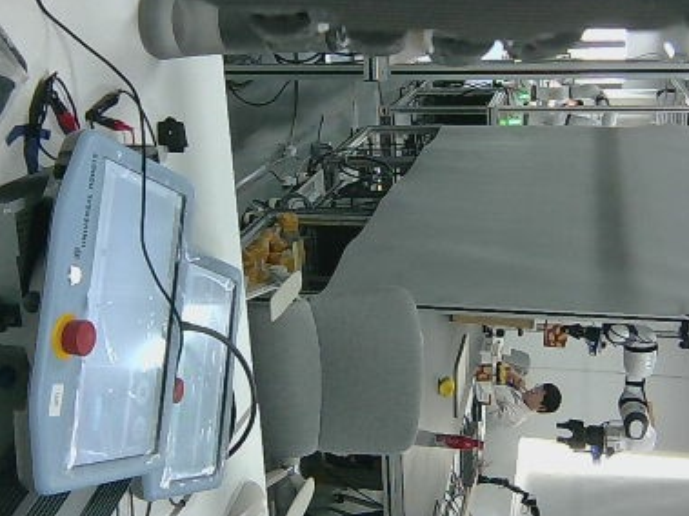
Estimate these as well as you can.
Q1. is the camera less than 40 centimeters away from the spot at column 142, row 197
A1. no

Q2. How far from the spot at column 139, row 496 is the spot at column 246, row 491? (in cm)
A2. 43

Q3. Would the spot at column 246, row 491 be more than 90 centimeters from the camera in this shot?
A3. yes

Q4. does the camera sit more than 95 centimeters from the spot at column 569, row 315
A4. yes

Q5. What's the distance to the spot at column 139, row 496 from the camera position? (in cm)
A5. 86

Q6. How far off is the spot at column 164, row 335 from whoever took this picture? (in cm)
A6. 85

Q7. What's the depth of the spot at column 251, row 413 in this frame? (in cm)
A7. 123

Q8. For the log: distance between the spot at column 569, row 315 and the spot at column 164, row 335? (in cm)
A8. 119

